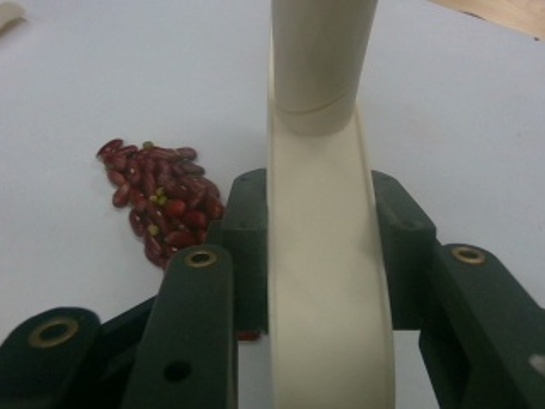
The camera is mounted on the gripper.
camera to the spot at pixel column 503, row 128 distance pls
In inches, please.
8.8 in
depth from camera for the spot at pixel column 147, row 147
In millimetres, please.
207 mm
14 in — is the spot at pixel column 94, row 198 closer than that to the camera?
yep
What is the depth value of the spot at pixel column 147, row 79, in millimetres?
236 mm
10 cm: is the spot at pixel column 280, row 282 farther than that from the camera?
nope
